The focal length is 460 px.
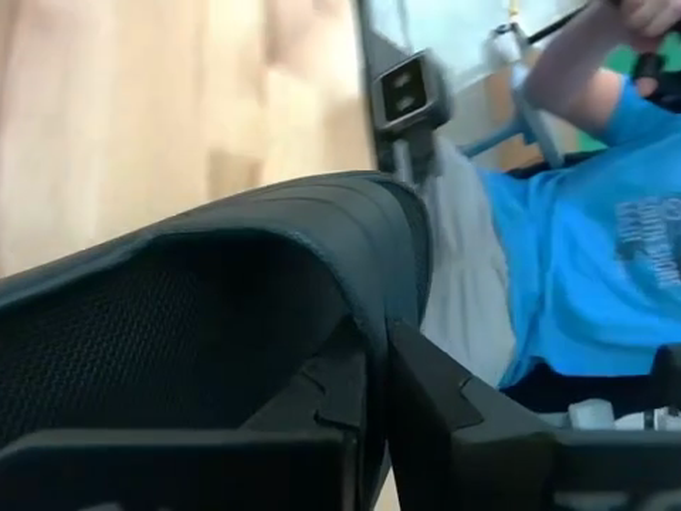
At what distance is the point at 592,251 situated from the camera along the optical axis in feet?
2.661

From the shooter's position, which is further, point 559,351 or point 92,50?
point 559,351

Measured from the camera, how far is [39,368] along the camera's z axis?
0.088 metres

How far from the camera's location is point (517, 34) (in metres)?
3.592

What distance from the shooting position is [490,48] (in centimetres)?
345.8

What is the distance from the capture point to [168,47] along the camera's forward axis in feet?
0.757

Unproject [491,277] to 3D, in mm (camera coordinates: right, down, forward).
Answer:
(254, 37, 772)

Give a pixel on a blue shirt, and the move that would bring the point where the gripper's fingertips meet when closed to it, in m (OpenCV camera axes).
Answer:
(647, 242), offset (0.523, -0.043, 0.683)

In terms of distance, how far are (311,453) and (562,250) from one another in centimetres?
87.0

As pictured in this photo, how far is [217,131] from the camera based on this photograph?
242 mm

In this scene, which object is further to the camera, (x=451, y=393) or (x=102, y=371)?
(x=102, y=371)

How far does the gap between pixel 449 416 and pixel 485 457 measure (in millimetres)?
13

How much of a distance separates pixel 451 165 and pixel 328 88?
56.6 centimetres

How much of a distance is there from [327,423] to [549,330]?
0.837 m

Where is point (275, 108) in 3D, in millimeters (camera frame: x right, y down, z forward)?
(-39, -88, 276)

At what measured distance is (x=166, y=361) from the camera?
104 millimetres

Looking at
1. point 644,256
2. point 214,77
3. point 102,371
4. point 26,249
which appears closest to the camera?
point 102,371

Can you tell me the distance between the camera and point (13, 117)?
17.3 cm
